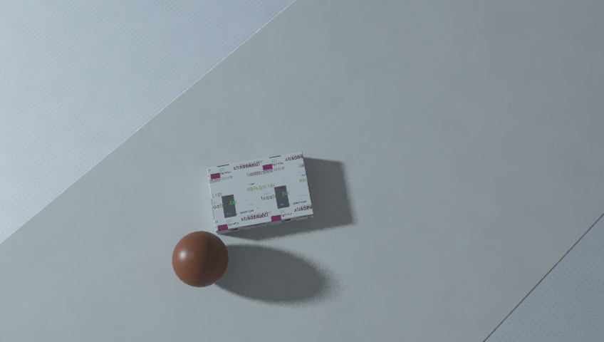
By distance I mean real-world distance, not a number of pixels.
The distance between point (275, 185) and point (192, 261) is 141mm.
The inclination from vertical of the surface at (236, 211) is 90 degrees.
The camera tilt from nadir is 15 degrees.
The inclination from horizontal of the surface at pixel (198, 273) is 39 degrees.
